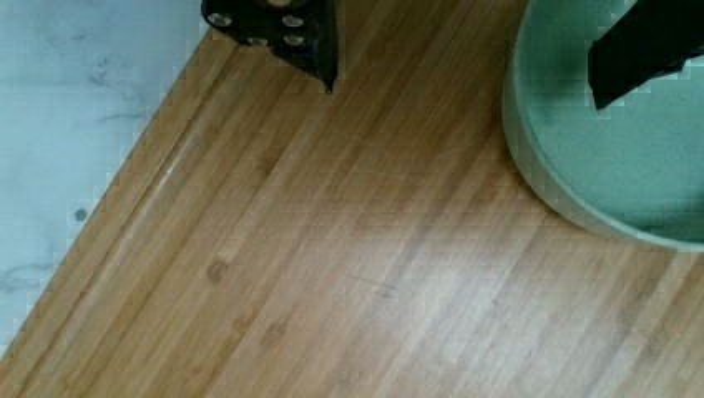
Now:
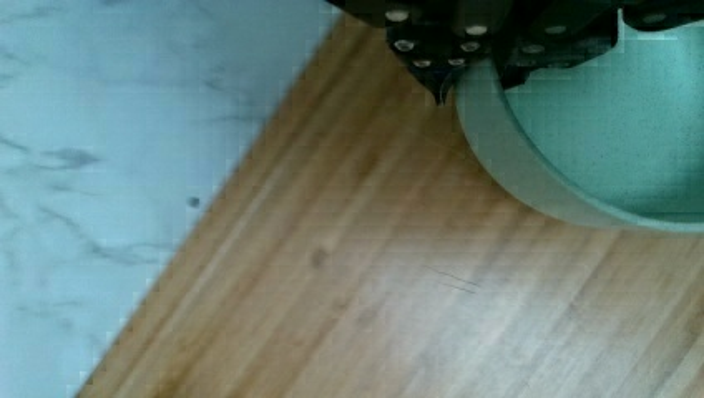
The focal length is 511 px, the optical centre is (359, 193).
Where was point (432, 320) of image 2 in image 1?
[346, 331]
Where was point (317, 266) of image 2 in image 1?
[215, 279]
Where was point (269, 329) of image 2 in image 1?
[165, 353]
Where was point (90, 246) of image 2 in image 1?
out of view
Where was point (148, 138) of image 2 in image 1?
[25, 145]
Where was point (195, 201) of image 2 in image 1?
[79, 213]
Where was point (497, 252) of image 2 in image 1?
[413, 250]
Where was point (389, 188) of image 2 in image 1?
[292, 185]
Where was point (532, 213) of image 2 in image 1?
[449, 204]
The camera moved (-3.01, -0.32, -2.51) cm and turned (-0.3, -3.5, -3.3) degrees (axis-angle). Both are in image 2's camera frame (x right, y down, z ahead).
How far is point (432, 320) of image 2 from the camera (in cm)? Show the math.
In image 1: (346, 331)
Lens distortion: small
Corrected for the turn = (346, 331) rotated by (0.3, 3.5, 3.3) degrees = (369, 328)
Parallax in x = 369 − 432 = -63 px
Pixels from centre = 369 − 359 = 10 px
Depth = (focal length × move right − pixels from centre × move ahead) ÷ parallax = (511 × (-3.01) − 10 × (-2.51)) ÷ (-63) = (-1538.11 − (-25.1)) ÷ (-63) = -1513.01 ÷ (-63) = 24.0 cm
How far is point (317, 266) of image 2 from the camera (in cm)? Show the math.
In image 1: (215, 279)
Lens distortion: small
Corrected for the turn = (215, 279) rotated by (0.3, 3.5, 3.3) degrees = (244, 268)
Parallax in x = 244 − 317 = -73 px
Pixels from centre = 244 − 359 = -115 px
Depth = (focal length × move right − pixels from centre × move ahead) ÷ parallax = (511 × (-3.01) − (-115) × (-2.51)) ÷ (-73) = (-1538.11 − 288.65) ÷ (-73) = -1826.76 ÷ (-73) = 25.0 cm
